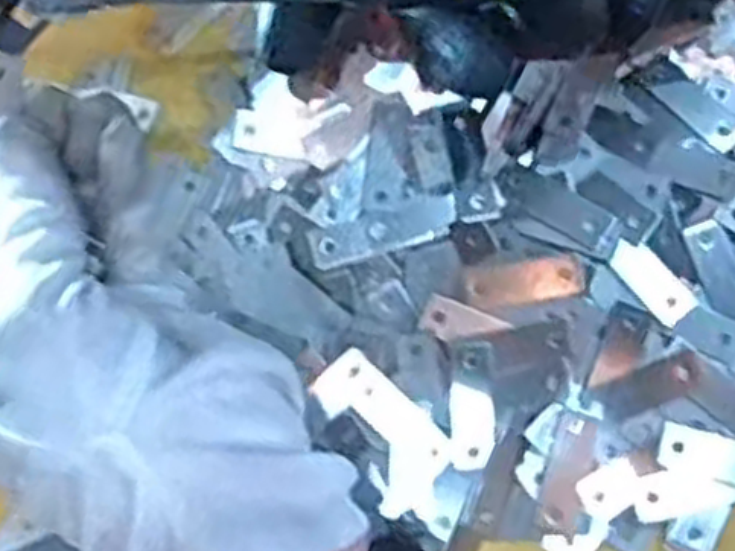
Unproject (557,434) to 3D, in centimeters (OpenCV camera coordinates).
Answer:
(5.5, 4.5, 31.4)

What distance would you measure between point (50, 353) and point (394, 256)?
0.109 metres

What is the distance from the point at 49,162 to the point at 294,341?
8.9 cm

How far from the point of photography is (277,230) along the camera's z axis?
0.331 metres

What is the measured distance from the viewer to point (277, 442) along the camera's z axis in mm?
263

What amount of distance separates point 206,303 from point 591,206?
121 millimetres

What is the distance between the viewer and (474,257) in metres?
0.318

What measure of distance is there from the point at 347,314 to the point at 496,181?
0.060m

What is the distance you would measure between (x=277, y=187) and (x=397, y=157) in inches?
1.54

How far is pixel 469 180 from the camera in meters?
0.322

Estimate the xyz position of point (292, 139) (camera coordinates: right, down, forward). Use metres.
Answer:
(-0.023, -0.043, 0.336)

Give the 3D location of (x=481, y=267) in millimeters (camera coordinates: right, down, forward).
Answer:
(34, -3, 317)

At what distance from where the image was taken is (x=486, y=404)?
1.041 feet

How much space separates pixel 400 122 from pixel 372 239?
0.123 ft

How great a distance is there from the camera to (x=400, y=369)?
0.320 meters

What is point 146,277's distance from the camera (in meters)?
0.298

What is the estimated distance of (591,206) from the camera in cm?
31.7

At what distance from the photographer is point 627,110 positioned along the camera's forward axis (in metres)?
0.322
